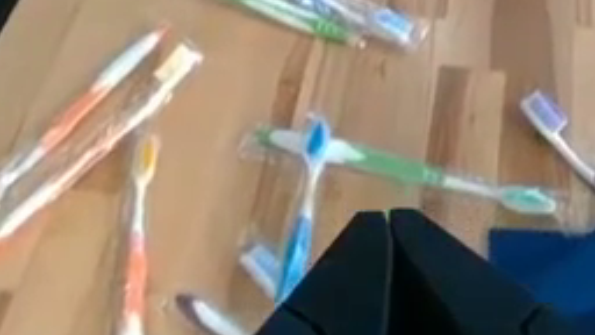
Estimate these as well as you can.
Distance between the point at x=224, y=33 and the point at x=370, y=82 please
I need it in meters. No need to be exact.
about 0.11 meters

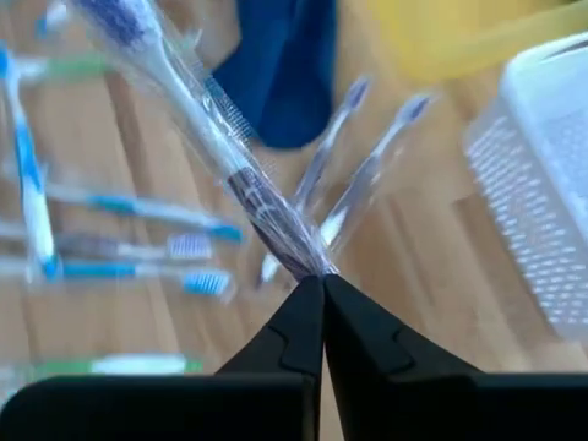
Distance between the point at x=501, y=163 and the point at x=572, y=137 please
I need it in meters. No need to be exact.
about 0.10 meters

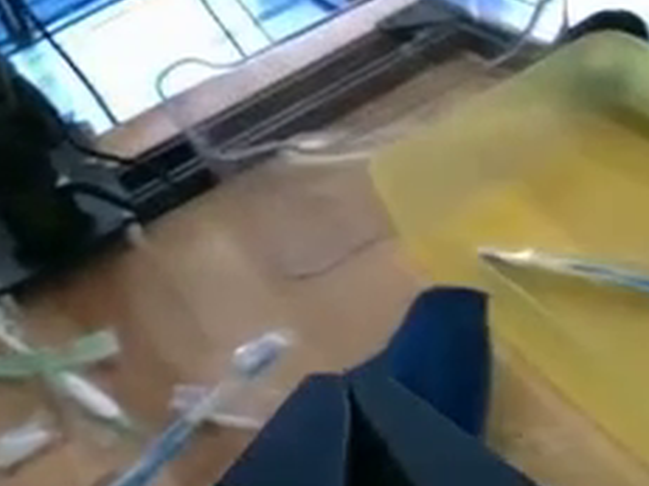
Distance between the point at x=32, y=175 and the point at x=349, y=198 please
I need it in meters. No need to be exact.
about 0.23 meters

